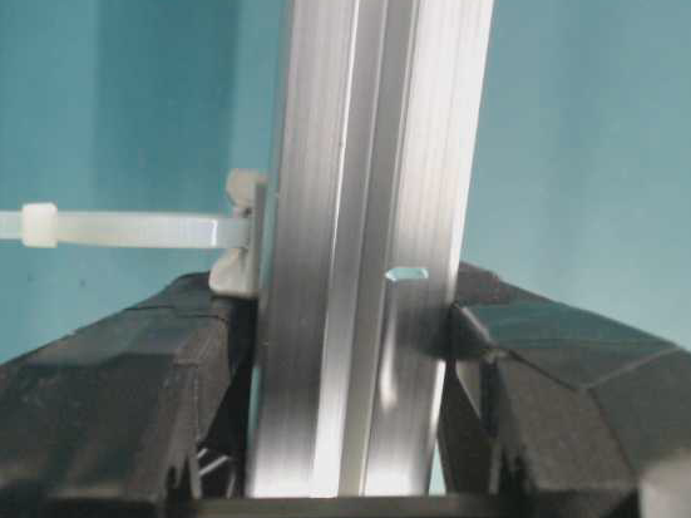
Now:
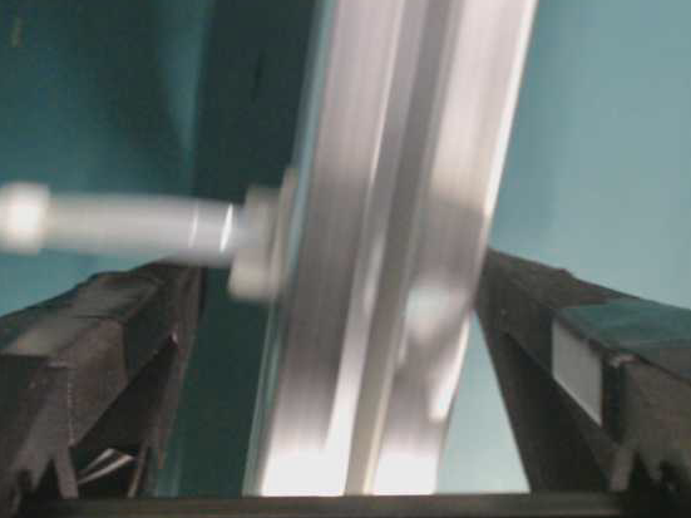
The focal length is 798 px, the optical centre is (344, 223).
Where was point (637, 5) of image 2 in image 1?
out of view
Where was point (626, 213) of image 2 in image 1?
[529, 120]
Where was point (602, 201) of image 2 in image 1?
[515, 112]
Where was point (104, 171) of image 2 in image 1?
[227, 98]
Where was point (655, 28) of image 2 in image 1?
[539, 10]
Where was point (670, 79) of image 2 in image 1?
[550, 40]
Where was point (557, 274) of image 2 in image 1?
on the gripper
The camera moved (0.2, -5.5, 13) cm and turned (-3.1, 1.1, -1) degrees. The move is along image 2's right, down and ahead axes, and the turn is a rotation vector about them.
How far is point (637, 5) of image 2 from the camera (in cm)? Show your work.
Match in image 1: out of view, so can't triangulate
Depth by eye: about 17.4 cm
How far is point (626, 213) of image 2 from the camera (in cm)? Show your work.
Match in image 1: (529, 120)
Lens distortion: small
Corrected for the turn = (529, 120) rotated by (3.1, -1.1, 1) degrees = (517, 79)
Shift in y = 79 - 213 = -134 px
Pixels from centre = 79 - 223 = -144 px
Depth = (focal length * move down - pixels from centre * move ahead) / shift = (798 * (-5.5) - (-144) * 13) / (-134) = (-4389 - (-1872)) / (-134) = -2517 / (-134) = 18.8 cm
